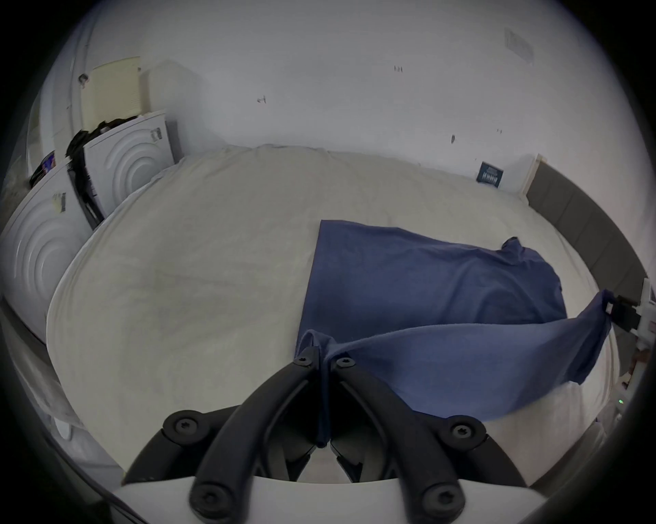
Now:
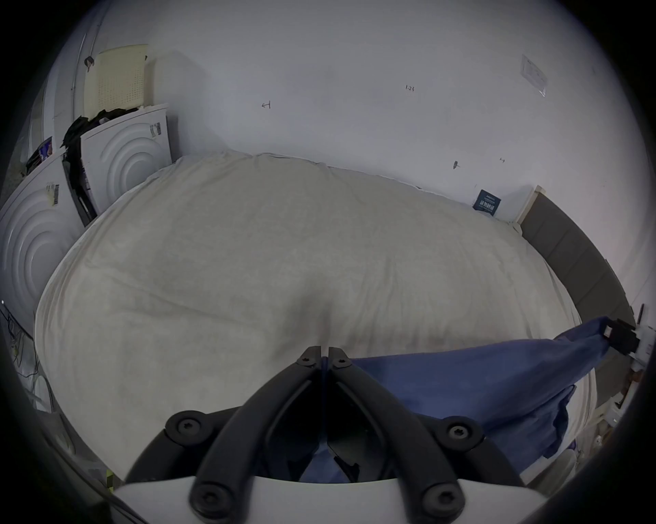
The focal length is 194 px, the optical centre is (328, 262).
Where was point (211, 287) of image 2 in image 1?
[216, 258]
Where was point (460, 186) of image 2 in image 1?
[460, 159]
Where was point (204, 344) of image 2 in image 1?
[208, 309]
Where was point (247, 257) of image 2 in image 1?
[251, 229]
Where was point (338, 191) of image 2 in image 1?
[338, 169]
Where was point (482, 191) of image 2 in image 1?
[483, 164]
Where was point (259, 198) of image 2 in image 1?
[261, 180]
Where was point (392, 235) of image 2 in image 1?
[394, 202]
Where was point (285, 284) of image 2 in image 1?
[289, 248]
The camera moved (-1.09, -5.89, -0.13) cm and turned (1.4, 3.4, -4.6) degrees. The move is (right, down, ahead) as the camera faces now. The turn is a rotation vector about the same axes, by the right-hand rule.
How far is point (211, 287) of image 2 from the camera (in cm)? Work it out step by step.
Same point in image 1: (216, 258)
Lens distortion: too large to triangulate
Estimated depth ~ 28.8 cm
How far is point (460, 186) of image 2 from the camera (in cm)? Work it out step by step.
Same point in image 1: (460, 159)
Lens distortion: too large to triangulate
Estimated depth ~ 84.3 cm
